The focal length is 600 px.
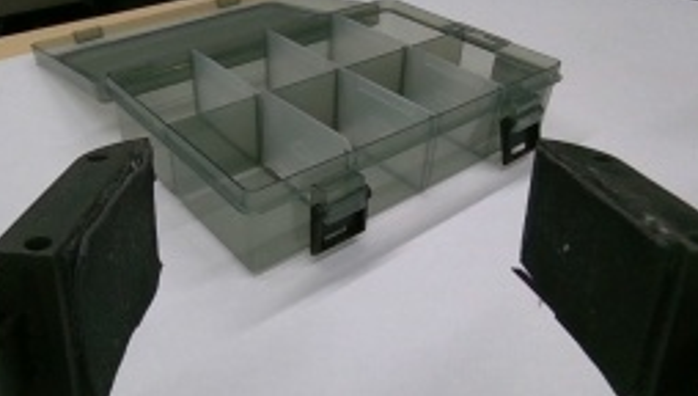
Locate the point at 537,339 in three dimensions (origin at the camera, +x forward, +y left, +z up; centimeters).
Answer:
(22.0, -6.7, -5.0)

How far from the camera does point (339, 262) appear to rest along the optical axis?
0.245 meters

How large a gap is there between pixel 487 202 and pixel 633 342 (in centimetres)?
20.8

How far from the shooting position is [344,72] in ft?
0.971

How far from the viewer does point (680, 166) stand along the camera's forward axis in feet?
1.050

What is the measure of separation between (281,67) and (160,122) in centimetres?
10.7

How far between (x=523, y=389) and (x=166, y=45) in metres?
0.315

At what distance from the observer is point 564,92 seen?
1.263ft

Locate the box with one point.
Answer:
(328,111)

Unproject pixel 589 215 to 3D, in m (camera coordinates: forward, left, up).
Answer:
(0.088, -0.034, -0.002)

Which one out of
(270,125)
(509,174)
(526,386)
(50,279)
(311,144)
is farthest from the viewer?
(509,174)

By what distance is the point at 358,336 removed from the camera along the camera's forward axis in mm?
214

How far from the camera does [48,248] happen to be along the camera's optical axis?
0.067 meters

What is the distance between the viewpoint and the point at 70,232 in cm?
7.1

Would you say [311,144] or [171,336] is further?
[311,144]

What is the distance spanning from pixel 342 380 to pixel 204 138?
126 millimetres

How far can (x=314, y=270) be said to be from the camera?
24.0 cm

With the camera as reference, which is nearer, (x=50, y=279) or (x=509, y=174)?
(x=50, y=279)
